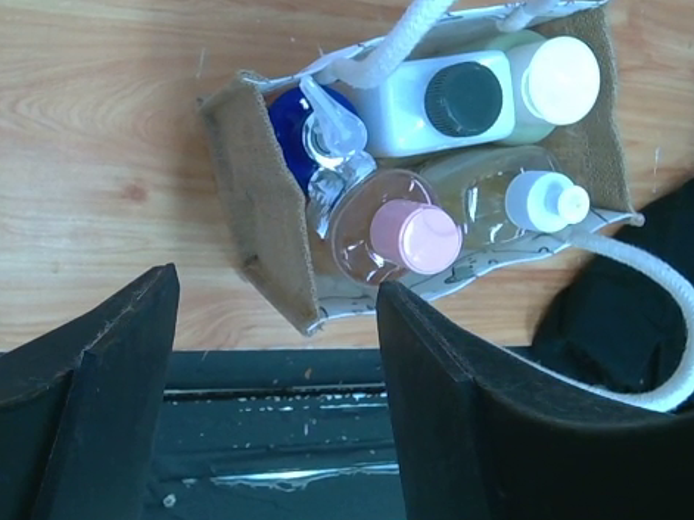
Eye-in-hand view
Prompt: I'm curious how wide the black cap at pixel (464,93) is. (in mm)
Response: 37mm

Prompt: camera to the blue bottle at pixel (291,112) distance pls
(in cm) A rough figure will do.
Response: 29cm

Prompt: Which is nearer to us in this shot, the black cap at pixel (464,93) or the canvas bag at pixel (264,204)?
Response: the black cap

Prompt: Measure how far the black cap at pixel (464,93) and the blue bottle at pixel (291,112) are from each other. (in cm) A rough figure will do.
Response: 8cm

